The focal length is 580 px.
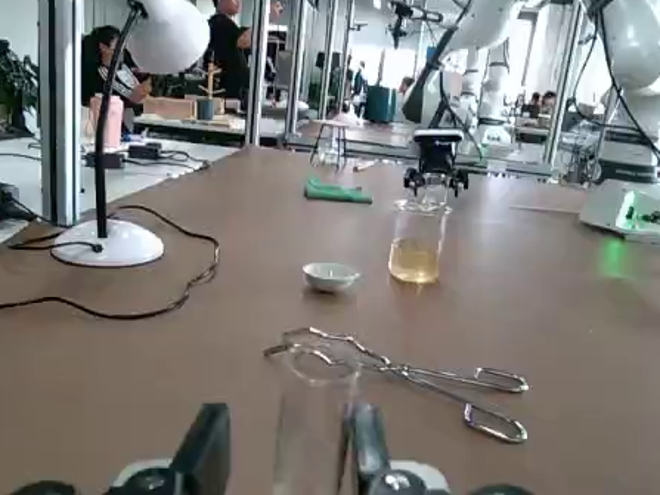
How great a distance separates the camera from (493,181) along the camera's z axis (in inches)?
71.82

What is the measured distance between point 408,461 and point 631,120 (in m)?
1.057

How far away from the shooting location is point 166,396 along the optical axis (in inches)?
17.11

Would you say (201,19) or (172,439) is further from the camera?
(201,19)

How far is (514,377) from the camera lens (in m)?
0.525

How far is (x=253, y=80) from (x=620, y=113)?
1.235 metres

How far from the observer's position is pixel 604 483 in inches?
15.40

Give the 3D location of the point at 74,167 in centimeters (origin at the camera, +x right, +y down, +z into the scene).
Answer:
(-36.8, -11.5, 81.9)

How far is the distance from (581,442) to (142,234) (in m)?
0.587

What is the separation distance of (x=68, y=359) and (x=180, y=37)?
45.1 cm

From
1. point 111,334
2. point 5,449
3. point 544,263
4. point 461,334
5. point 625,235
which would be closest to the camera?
point 5,449

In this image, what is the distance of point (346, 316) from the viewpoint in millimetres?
624

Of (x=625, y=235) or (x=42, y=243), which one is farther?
(x=625, y=235)

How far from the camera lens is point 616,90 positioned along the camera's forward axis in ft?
3.883

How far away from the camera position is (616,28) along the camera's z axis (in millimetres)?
1129

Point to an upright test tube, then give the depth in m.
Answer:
[307,475], 0.141 m

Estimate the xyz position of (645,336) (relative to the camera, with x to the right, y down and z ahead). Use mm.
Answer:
(366, 103, 664)

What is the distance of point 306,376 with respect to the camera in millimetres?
134
